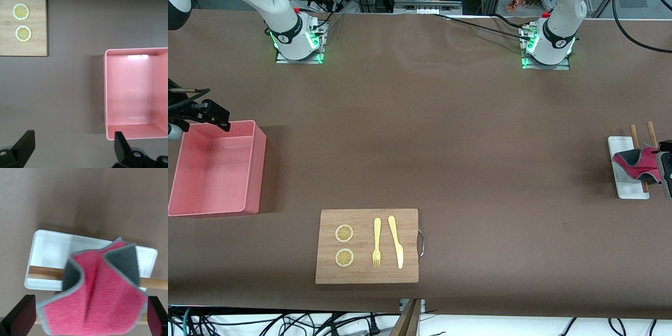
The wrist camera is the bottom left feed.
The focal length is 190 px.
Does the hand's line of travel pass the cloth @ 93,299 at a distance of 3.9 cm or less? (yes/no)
Yes.
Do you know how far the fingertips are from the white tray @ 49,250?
Approximately 18.2 cm.
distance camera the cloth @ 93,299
Approximately 21.7 cm.
